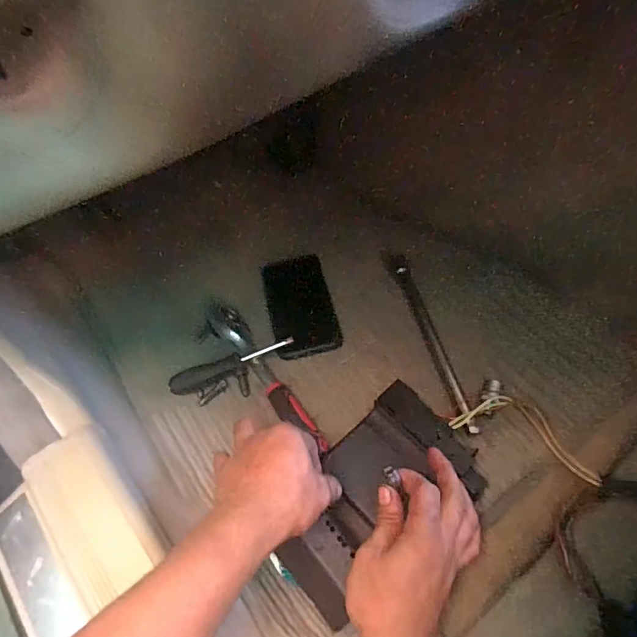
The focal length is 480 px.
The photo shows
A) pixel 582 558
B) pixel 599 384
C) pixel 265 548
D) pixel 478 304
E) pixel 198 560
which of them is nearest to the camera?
pixel 198 560

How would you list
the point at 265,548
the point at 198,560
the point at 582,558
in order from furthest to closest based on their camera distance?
the point at 582,558, the point at 265,548, the point at 198,560

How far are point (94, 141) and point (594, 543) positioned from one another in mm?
481

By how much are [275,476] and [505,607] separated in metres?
0.245

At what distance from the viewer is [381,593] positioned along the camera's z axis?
0.348 metres

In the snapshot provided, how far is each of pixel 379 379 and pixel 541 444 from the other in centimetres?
17.6

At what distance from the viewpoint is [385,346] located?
56.5cm

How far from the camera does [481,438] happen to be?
494 millimetres

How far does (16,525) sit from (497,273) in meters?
0.543

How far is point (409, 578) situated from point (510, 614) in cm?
13.5

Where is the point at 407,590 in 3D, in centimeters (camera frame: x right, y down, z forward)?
(6.3, 19.3, 34.3)

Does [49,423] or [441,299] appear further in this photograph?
[441,299]

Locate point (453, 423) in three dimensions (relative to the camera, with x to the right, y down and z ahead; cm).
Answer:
(13.5, 10.5, 48.0)

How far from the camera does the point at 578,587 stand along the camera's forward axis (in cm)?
40.7

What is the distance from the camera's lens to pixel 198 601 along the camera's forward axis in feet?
0.875

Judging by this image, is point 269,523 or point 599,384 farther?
point 599,384

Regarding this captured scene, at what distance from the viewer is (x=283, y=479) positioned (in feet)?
1.137

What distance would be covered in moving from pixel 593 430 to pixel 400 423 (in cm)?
20.4

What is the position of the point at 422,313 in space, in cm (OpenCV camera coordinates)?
(12.4, -0.5, 57.6)

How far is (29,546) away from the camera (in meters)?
0.391

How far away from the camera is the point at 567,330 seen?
53.5 cm

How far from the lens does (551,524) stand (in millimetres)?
441

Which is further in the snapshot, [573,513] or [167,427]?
[167,427]
